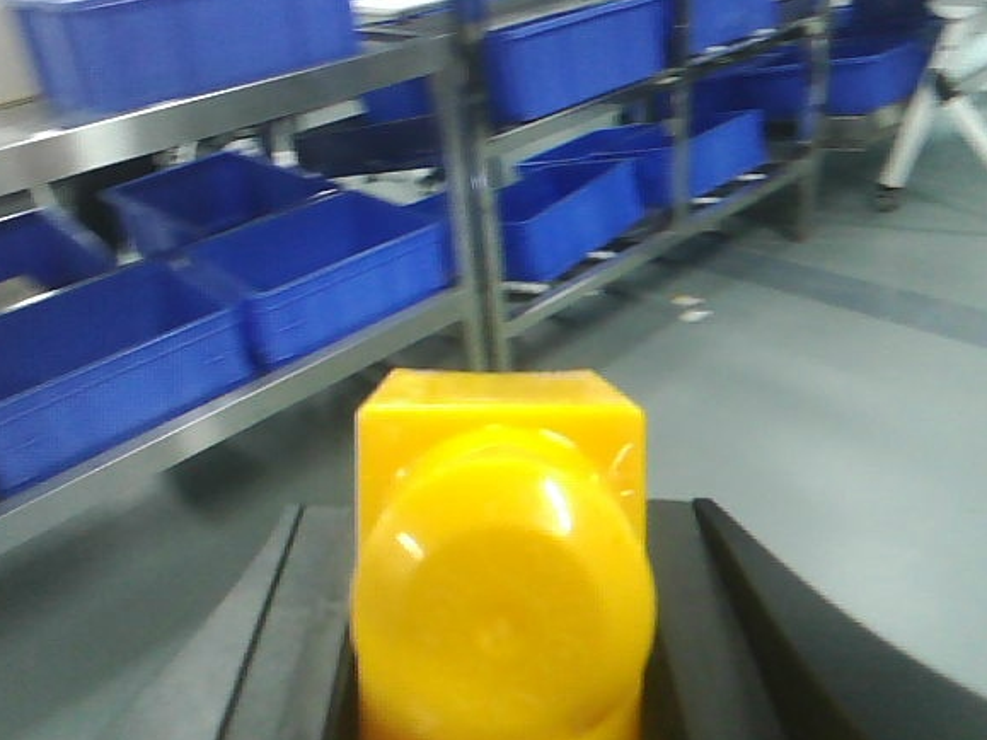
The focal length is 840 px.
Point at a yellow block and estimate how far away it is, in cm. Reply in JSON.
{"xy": [503, 583], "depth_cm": 7.9}
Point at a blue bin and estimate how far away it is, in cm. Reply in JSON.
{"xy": [72, 374], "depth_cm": 125.8}
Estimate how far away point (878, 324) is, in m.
2.209
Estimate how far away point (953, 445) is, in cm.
176.2
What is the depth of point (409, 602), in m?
0.081
